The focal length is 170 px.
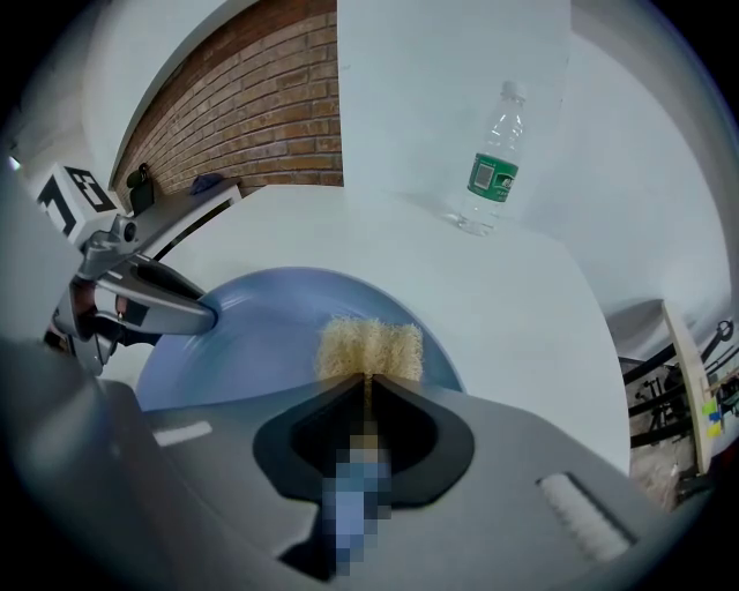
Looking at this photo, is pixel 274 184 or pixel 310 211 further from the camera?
pixel 274 184

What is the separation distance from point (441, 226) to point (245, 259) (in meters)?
0.310

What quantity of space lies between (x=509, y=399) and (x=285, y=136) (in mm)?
852

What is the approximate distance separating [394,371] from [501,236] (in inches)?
11.95

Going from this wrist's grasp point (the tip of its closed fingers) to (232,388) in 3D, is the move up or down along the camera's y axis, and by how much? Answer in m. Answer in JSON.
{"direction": "down", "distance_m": 0.032}

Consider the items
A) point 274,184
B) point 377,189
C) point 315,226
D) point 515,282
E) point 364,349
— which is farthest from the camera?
point 274,184

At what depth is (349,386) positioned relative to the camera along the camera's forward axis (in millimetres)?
94

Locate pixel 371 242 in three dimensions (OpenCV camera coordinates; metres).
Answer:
(0.003, -0.063, 0.238)

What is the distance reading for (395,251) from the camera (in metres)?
0.226

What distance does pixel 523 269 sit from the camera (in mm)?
206

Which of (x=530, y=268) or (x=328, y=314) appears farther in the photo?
(x=530, y=268)

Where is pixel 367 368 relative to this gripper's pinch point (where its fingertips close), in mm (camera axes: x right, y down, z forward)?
(6, 3, 8)

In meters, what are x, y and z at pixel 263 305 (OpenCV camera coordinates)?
(-0.098, 0.016, 0.149)

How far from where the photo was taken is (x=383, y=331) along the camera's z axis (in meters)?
0.122

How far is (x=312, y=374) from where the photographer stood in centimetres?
12.7

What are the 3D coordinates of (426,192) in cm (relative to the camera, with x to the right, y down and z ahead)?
(12.5, -20.8, 34.1)

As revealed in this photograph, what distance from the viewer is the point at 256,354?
0.132 meters

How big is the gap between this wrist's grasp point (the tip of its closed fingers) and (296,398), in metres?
0.046

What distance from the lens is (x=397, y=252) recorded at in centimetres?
22.5

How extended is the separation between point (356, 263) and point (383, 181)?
259 millimetres

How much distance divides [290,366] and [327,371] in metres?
0.037

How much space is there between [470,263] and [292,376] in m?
0.237

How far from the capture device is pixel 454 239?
0.246 m

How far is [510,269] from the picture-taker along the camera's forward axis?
20.5 cm

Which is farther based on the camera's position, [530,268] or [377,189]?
[377,189]

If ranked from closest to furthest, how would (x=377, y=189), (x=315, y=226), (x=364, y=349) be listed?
(x=364, y=349) < (x=315, y=226) < (x=377, y=189)

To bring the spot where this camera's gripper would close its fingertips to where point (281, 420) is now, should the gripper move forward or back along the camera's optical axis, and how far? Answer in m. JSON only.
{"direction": "back", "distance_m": 0.056}
